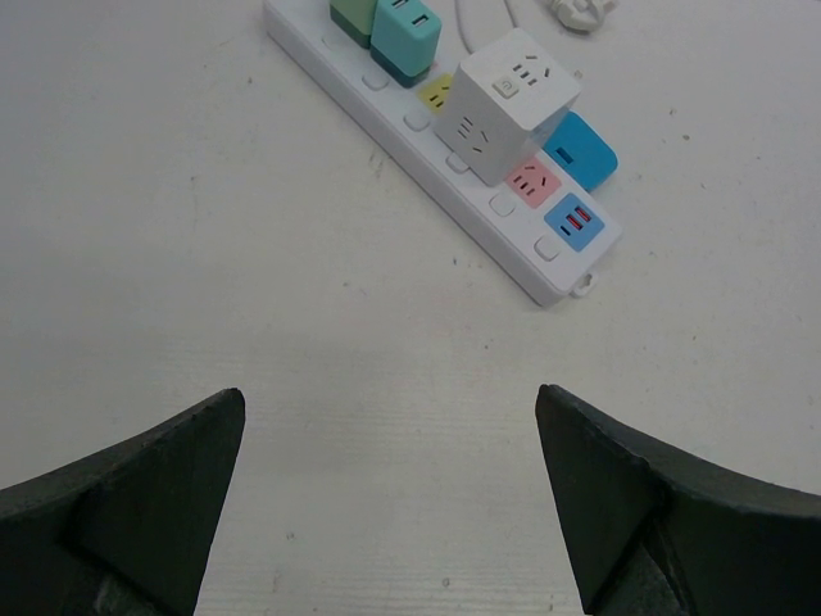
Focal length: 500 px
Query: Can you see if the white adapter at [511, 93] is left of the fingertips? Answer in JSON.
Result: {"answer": false}
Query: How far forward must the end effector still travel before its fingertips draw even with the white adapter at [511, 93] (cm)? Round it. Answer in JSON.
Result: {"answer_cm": 20}
